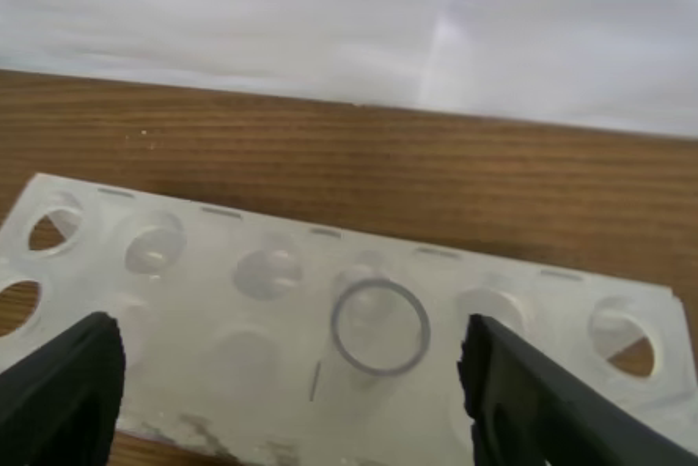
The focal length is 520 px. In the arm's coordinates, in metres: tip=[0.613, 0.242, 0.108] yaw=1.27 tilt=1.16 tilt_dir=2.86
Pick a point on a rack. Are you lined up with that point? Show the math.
Rack: pixel (308, 292)
Going straight down, the gripper lands at: (295, 391)
Error right in the image ≈ 0.003 m
Error up in the image ≈ 0.023 m
Image right, in the arm's axes = (cos(yaw), sin(yaw)) = (cos(1.27), sin(1.27)) = (0.296, 0.955)
Image up, in the arm's axes = (-sin(yaw), cos(yaw)) = (-0.955, 0.296)
Move = error right * image right + error up * image up = 0.003 * (0.296, 0.955) + 0.023 * (-0.955, 0.296) = (-0.021, 0.010) m
New position = tip + move = (0.613, 0.242) + (-0.021, 0.010) = (0.592, 0.252) m
Length of the move = sqrt((-0.021)^2 + 0.010^2) = 0.023 m
Lined up (within 0.02 m)? 0.023 >= 0.02, so no
